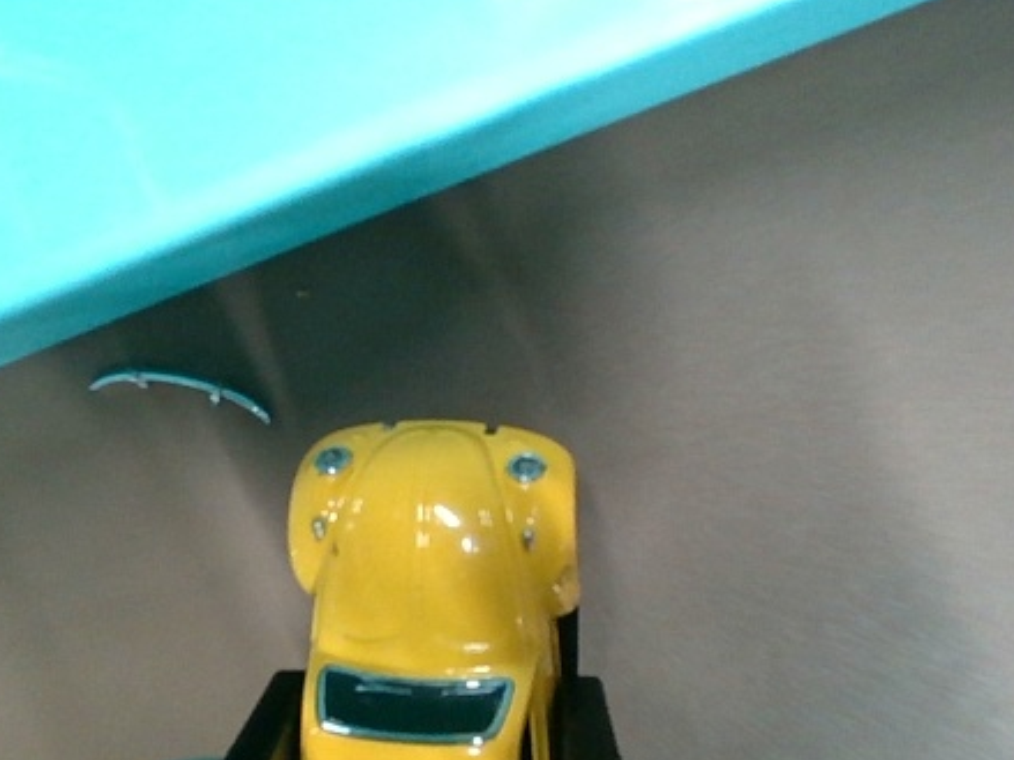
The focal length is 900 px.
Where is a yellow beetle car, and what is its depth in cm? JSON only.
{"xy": [430, 525], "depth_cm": 13.8}
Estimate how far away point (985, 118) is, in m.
0.159
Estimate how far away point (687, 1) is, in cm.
16.4
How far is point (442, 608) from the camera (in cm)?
13.6
